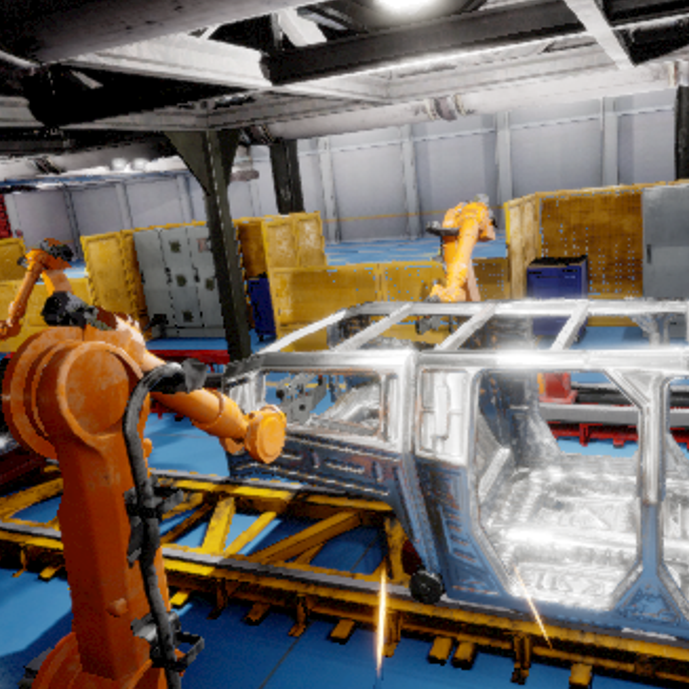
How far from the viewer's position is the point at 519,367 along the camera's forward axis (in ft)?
11.0

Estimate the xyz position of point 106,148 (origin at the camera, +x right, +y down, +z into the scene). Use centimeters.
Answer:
(-265, -219, 773)

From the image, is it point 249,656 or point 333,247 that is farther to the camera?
point 333,247

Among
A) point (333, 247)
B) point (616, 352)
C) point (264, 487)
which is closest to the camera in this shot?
point (616, 352)

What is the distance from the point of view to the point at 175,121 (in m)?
6.54

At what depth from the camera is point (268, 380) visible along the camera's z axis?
10.2 metres

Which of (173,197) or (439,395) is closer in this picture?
(439,395)

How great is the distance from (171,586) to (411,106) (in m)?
4.51

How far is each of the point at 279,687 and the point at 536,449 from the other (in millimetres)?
2508

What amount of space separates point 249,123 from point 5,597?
4652mm

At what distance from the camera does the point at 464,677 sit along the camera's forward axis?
3772 millimetres

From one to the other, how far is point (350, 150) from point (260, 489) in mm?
25373

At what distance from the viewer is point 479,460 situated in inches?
190

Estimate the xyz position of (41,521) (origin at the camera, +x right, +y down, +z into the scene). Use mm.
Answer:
(-2832, 1667, 6436)

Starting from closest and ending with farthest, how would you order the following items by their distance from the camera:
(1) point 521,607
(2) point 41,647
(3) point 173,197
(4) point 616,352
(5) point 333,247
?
(4) point 616,352 → (1) point 521,607 → (2) point 41,647 → (5) point 333,247 → (3) point 173,197

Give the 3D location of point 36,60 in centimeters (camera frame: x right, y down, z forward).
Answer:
(-91, -85, 208)

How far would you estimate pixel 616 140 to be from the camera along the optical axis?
80.5 ft

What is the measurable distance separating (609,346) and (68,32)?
9.27 metres

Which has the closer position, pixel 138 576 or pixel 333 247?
pixel 138 576

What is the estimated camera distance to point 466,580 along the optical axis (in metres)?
3.59

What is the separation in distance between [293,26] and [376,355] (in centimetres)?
236

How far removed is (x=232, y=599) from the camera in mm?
4810

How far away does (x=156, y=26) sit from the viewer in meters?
1.83
